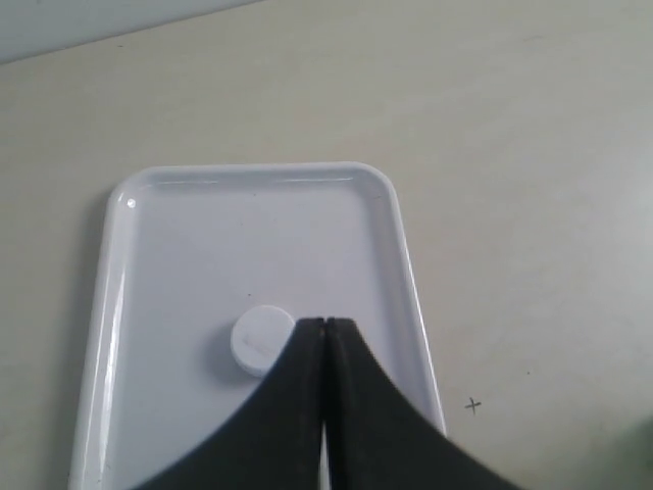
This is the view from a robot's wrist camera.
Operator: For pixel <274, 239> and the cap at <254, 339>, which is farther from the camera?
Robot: Pixel <274, 239>.
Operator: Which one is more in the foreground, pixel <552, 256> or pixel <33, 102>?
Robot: It's pixel <552, 256>.
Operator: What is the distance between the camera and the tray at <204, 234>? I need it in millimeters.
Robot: Roughly 357 millimeters from the viewpoint.
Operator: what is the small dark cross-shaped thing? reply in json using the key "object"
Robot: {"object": "plus-shaped mark on the table"}
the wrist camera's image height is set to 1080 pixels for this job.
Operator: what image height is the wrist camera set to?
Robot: it's set to 1080 pixels.
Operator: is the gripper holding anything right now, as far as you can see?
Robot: it doesn't look like the gripper is holding anything.
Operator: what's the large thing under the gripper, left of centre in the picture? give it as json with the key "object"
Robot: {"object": "white tray"}
